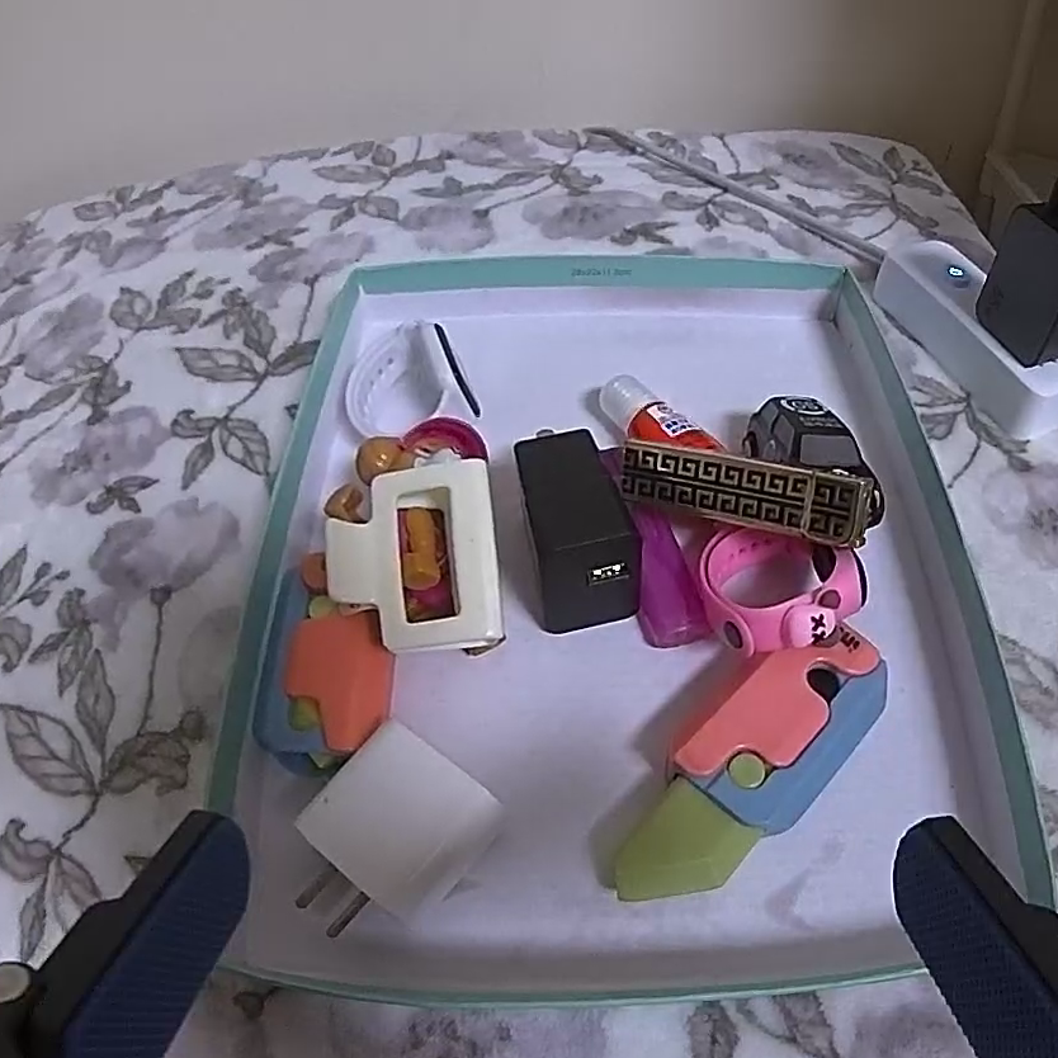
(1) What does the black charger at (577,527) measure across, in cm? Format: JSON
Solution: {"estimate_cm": 3.0}
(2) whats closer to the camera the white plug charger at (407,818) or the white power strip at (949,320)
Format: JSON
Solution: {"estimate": "white plug charger"}
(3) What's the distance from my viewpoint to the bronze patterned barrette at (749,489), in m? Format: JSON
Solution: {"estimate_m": 0.227}
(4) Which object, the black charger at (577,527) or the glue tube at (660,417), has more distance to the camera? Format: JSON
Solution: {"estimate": "glue tube"}
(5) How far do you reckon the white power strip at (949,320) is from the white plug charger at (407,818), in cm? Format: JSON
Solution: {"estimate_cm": 30.6}
